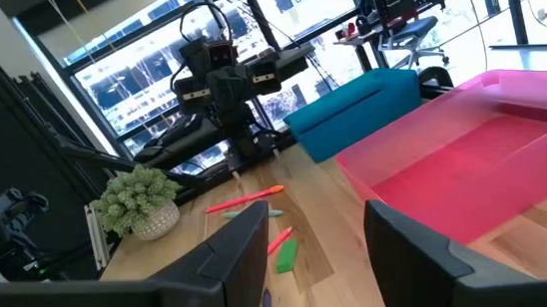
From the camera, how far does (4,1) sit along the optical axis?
3018mm

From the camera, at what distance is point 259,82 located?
0.561 meters

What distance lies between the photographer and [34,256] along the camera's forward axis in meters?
0.819

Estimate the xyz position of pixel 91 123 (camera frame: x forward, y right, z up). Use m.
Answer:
(3.377, -1.845, 0.308)

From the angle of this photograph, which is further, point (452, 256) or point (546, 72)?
point (546, 72)

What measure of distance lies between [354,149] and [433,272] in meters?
0.388

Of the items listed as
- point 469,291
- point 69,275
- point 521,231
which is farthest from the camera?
point 69,275

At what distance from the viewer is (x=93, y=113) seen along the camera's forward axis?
3.363m

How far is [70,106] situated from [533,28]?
15.715ft

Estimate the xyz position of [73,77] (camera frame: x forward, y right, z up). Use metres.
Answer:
(3.267, -1.956, 0.747)

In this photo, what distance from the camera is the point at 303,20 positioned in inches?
132.48

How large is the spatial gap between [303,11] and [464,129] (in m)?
3.216

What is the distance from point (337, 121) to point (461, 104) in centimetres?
21.0

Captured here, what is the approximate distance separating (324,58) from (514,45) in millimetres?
1989

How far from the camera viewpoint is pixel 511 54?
3060mm

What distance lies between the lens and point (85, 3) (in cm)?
313.7

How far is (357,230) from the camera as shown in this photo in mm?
392

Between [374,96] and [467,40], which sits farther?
[467,40]

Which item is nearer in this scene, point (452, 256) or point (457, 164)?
point (452, 256)

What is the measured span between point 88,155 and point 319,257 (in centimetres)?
59.9

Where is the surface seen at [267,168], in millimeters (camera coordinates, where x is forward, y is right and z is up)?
(727, -13, -35)

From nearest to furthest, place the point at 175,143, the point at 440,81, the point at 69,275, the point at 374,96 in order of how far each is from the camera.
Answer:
the point at 374,96, the point at 440,81, the point at 69,275, the point at 175,143

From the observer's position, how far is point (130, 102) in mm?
3400
